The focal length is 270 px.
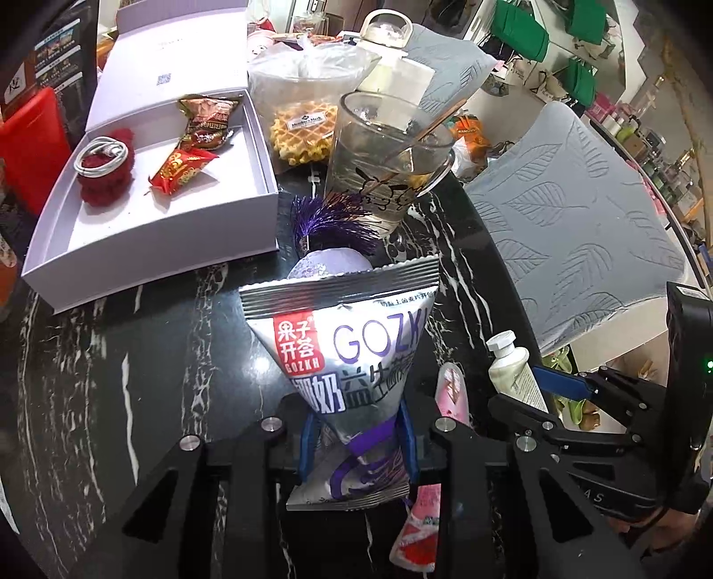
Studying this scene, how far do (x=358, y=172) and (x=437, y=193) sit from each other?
0.581 feet

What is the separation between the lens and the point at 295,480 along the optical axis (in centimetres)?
6.5

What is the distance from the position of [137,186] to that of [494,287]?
39.3cm

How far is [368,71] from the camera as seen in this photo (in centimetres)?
27.3

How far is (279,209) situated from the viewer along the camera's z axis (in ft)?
0.76

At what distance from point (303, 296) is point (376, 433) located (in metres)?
0.05

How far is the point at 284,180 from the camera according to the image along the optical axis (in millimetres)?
252

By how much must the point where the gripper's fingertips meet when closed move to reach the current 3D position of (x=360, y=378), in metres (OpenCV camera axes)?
(0.002, -0.012, -0.052)

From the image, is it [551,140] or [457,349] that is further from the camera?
[551,140]

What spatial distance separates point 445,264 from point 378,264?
7.1 cm

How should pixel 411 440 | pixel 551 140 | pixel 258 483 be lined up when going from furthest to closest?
1. pixel 551 140
2. pixel 411 440
3. pixel 258 483

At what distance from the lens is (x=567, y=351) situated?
118.4cm

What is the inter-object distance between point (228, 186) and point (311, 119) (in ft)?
0.37

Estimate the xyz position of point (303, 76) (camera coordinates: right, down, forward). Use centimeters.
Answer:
(-5.6, -24.6, 22.0)

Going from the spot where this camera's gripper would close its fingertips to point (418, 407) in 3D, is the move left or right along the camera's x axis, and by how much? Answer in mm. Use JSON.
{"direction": "right", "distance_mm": 23}

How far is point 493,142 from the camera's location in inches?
65.96

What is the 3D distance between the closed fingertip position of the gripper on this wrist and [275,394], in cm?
6.4

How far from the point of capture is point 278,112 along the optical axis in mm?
250

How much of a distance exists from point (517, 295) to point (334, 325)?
263 mm

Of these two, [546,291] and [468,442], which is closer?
[468,442]

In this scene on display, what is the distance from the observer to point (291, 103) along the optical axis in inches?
9.74

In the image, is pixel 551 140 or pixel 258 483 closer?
pixel 258 483

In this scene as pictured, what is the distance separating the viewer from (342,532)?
128mm

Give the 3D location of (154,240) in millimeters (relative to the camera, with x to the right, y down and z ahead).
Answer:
(-132, -40, 142)

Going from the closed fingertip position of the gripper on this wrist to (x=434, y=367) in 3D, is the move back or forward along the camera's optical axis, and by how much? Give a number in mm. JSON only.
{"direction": "forward", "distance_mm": 68}

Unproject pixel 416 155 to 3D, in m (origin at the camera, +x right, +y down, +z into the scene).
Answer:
(0.040, -0.095, 0.158)

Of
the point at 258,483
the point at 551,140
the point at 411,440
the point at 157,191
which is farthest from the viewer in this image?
the point at 551,140
